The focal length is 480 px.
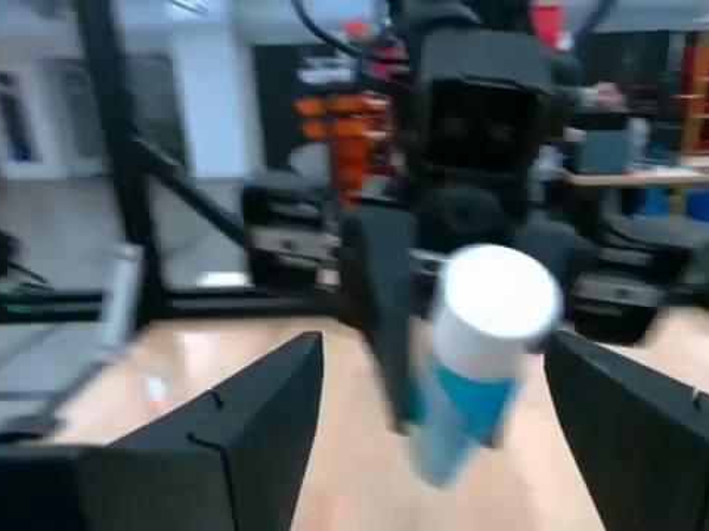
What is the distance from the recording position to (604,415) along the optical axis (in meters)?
0.079

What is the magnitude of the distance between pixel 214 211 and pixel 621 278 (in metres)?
0.513

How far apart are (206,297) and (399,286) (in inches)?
22.41

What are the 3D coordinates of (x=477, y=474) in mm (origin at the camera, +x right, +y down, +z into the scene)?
(92, 156, 349)

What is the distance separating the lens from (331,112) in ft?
8.429

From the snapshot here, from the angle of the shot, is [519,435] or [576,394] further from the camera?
[519,435]

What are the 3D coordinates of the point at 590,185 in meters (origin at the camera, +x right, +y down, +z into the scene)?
(1.032, -0.352, 2.015)

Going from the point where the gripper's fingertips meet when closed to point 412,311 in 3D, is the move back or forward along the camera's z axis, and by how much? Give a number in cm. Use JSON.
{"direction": "forward", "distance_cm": 5.1}

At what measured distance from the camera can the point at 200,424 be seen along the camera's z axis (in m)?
0.065

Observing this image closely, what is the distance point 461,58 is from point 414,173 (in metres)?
0.049

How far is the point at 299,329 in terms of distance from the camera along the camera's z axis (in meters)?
0.607

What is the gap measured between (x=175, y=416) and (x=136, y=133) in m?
0.601

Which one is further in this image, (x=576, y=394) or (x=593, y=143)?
(x=593, y=143)

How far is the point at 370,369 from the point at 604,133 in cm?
194.8

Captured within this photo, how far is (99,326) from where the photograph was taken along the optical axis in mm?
661

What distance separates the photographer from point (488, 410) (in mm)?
103

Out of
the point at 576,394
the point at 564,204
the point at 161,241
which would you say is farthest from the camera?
the point at 564,204

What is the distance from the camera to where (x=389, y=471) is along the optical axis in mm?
360

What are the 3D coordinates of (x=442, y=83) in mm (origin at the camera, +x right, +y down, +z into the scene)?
(31, -65, 168)

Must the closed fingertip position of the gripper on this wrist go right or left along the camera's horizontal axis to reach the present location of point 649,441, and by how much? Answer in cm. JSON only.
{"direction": "right", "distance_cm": 2.5}

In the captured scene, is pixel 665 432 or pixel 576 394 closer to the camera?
pixel 665 432

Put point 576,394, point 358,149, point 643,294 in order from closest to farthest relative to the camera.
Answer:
1. point 576,394
2. point 643,294
3. point 358,149

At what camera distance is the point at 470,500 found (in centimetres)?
32.6

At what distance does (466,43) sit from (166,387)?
1.477ft

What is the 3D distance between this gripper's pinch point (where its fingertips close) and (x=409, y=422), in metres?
0.037

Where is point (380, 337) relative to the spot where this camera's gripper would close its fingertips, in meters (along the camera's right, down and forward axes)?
(-0.010, 0.004, 0.045)

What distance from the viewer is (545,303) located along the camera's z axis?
9.0 centimetres
